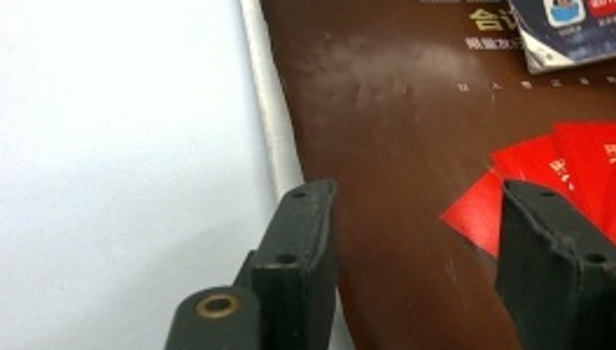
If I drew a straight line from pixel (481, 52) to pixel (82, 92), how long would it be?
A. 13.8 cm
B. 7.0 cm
A
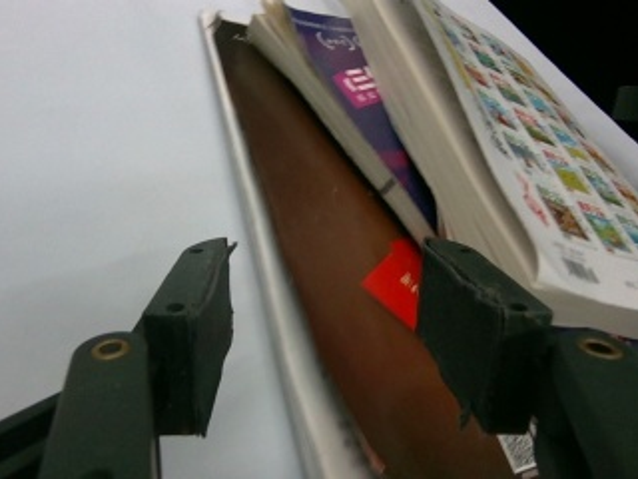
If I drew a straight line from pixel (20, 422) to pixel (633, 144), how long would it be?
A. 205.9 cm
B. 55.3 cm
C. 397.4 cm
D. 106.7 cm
B
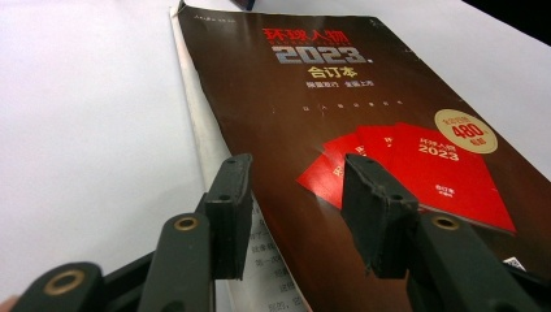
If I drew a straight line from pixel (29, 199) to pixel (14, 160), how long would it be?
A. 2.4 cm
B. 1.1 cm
A
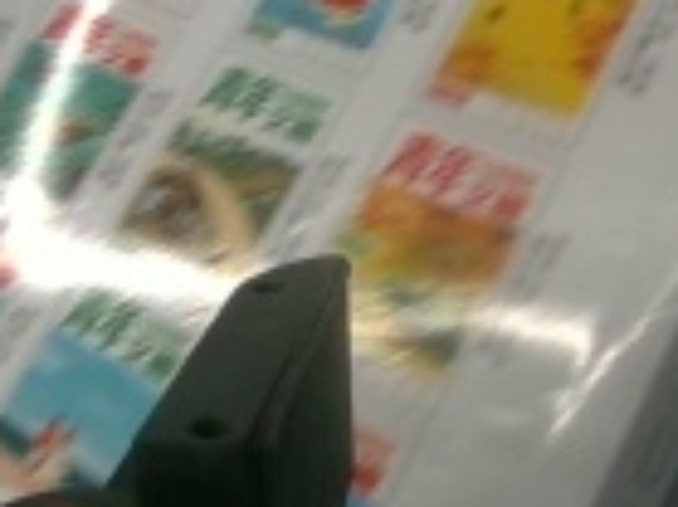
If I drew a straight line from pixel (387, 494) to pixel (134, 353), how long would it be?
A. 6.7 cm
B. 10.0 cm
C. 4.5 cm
C
